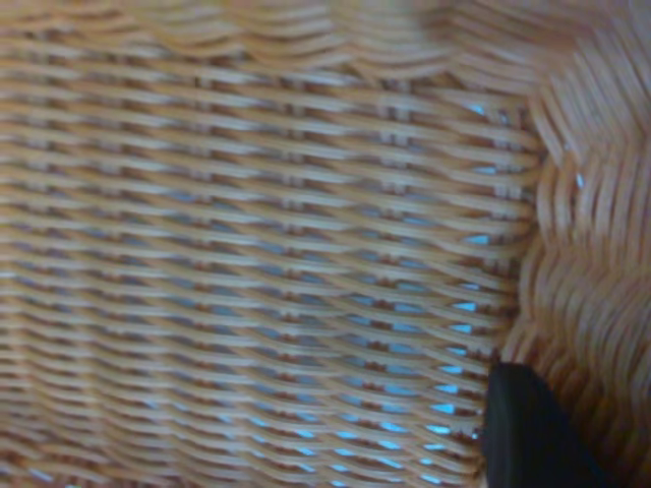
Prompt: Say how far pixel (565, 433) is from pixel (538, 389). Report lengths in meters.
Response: About 0.014 m

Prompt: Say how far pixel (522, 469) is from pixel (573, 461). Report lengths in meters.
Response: About 0.008 m

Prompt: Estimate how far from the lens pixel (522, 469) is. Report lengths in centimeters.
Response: About 8.6 cm

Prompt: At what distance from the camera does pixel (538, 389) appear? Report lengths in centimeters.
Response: About 10.9 cm

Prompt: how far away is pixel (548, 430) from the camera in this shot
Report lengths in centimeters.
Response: About 9.6 cm

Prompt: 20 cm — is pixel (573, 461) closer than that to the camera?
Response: Yes

